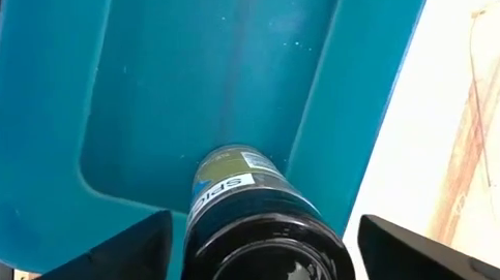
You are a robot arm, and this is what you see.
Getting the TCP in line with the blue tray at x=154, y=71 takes 5.2 cm to the left and 4.2 cm up.
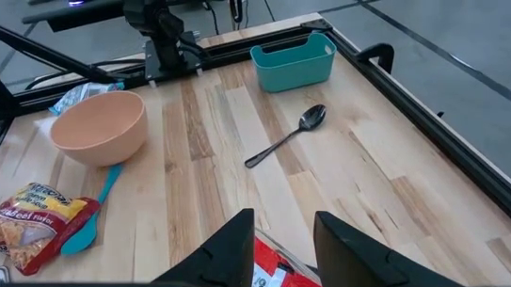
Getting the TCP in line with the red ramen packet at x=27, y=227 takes 29.7 cm to the left and 14.3 cm down.
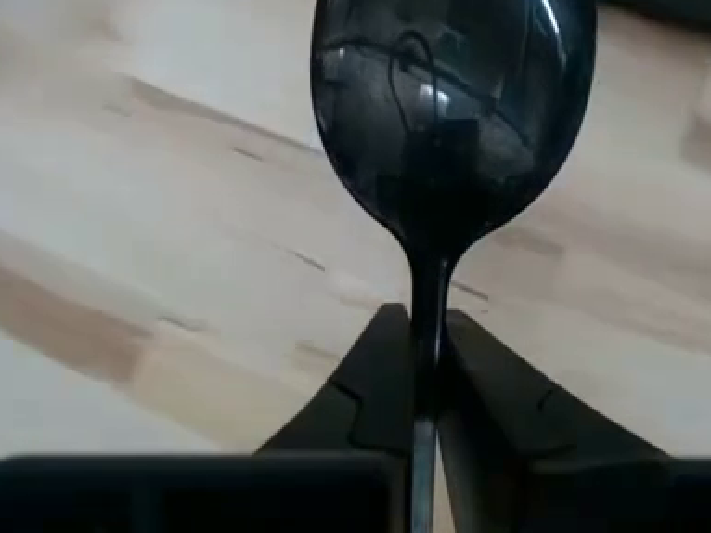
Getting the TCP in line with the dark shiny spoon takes 0.1 cm to the right and 5.2 cm up.
